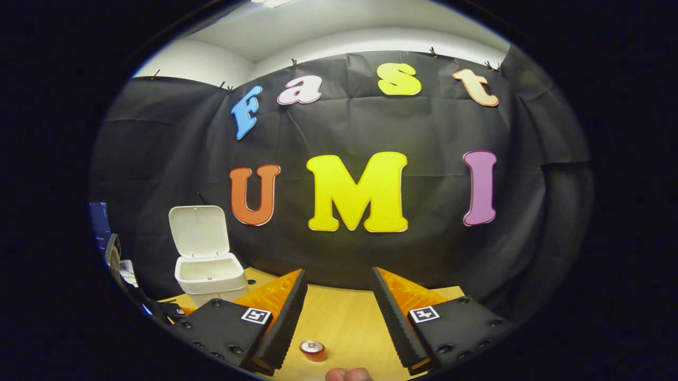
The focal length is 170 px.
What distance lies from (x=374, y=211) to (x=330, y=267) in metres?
0.324

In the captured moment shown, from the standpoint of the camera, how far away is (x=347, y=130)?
2.011ft

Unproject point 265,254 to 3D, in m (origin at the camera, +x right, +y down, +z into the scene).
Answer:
(-0.363, 0.317, 0.708)

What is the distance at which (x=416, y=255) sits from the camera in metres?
0.559

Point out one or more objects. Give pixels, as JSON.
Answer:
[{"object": "can", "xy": [312, 349]}, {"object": "bin", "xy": [209, 275]}]

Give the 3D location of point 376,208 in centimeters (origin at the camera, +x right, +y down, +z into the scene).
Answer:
(12.2, 5.2, 57.8)

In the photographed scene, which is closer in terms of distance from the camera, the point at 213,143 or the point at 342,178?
the point at 342,178

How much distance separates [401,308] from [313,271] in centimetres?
67.7

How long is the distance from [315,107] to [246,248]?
842mm

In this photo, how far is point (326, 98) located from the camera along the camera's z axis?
64.3 centimetres

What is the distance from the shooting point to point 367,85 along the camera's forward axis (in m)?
0.600

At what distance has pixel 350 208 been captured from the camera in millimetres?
600

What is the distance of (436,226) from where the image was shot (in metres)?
0.527

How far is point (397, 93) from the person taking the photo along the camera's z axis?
0.570 meters

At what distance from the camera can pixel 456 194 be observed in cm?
50.0

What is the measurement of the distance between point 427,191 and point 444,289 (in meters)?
0.562

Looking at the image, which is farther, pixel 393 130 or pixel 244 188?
pixel 244 188

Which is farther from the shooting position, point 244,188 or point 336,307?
point 244,188
